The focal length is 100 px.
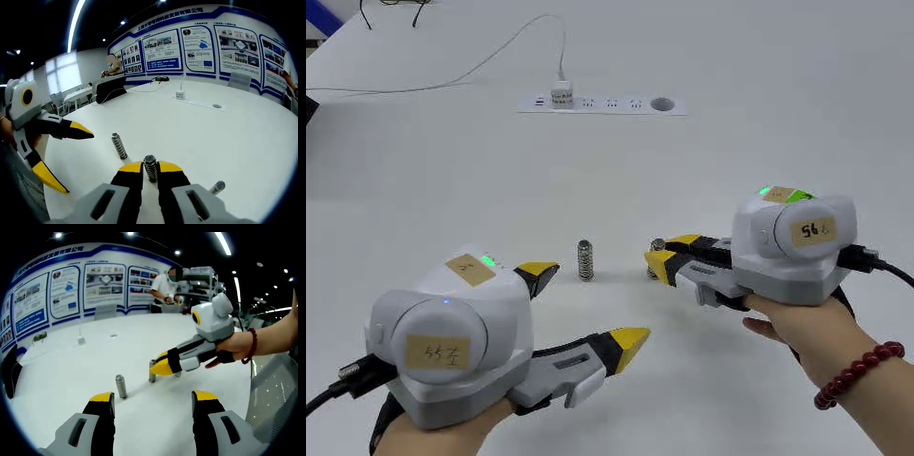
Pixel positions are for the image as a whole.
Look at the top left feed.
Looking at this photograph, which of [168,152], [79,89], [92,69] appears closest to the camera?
[168,152]

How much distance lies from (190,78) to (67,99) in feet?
8.581

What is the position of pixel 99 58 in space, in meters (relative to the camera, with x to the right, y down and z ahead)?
(-2.460, -2.718, 3.653)

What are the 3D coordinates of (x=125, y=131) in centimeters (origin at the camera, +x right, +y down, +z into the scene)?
(-6.9, 4.5, 25.9)

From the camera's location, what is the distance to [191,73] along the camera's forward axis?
190.3cm

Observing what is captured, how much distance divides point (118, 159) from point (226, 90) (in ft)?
2.467

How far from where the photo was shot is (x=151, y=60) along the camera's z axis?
2.436m

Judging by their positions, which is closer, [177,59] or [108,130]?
[108,130]

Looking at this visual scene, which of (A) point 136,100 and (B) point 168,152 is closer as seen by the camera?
(B) point 168,152

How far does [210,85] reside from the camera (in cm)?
68.8

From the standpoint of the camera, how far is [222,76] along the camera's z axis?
1.439 meters

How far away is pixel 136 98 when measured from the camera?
530 mm

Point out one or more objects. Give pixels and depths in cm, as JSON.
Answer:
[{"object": "spring", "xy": [150, 167], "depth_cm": 10.7}]

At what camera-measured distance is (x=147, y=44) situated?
223.9cm

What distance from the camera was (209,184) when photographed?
102 mm

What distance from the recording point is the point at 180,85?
73.9 centimetres

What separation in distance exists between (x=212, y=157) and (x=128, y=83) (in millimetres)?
3899

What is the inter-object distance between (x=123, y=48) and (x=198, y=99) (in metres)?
3.651
